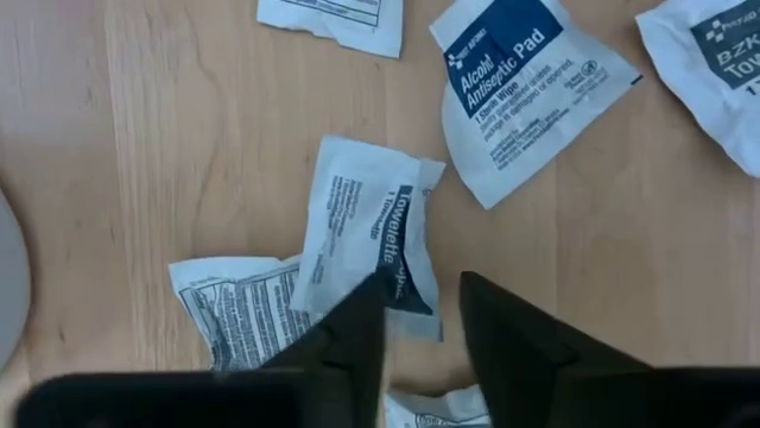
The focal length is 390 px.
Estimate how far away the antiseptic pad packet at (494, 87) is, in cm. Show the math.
True size: about 4.1 cm
Endpoints: (444, 132), (569, 22)
Apparent size = sqrt((569 - 444)^2 + (132 - 22)^2) = 167 px
Depth = focal length * true size / apparent size = 390 * 4.1 / 167 = 9.6 cm
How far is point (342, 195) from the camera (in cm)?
11.3
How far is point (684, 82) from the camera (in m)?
0.094
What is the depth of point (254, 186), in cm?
12.1
